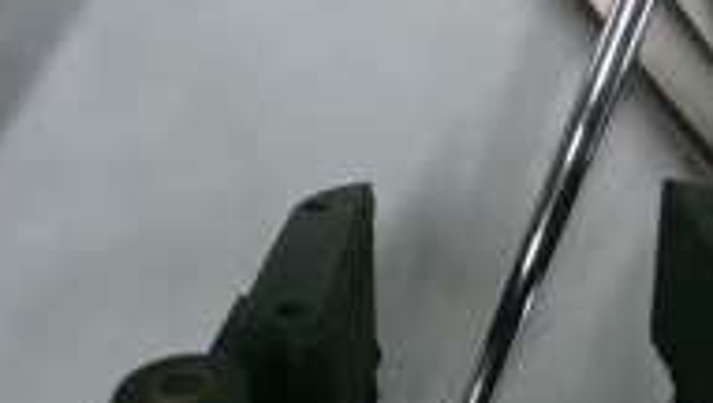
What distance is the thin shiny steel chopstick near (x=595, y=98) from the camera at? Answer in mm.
123 mm
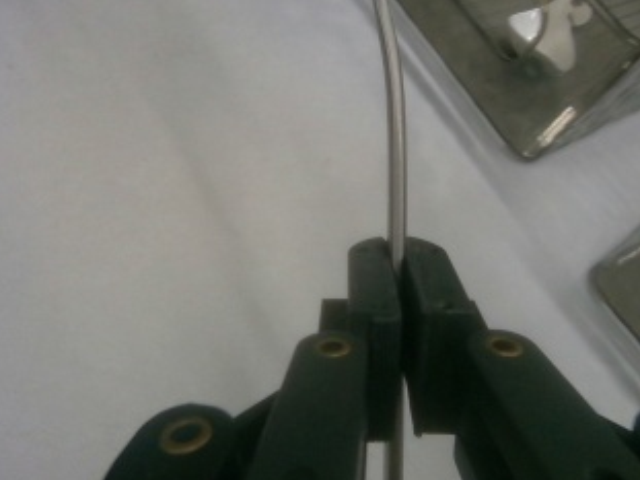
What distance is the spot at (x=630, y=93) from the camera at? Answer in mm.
195 mm
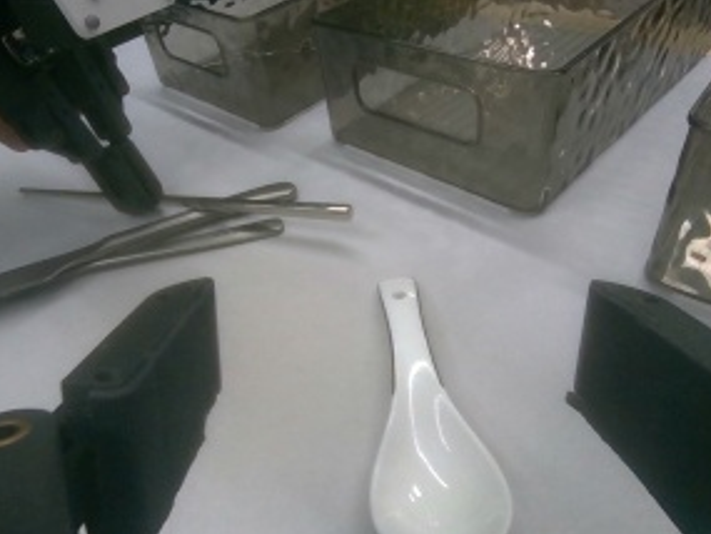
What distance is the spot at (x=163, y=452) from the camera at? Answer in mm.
75 mm
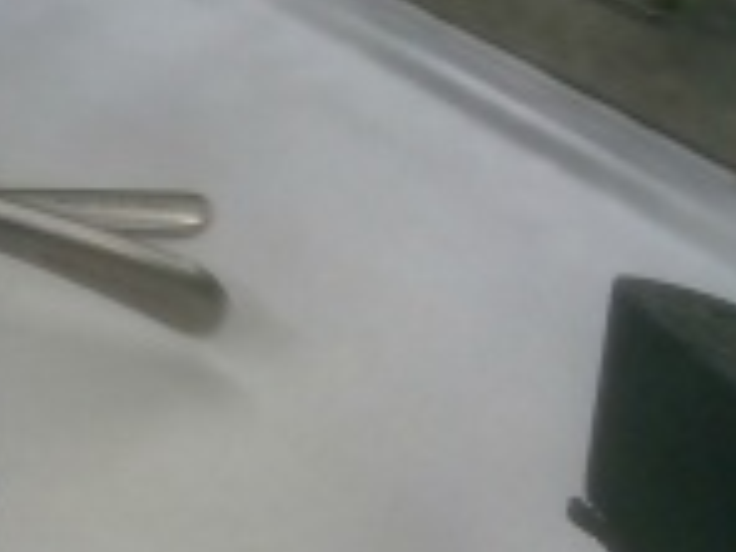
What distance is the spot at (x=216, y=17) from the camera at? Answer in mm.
313 mm
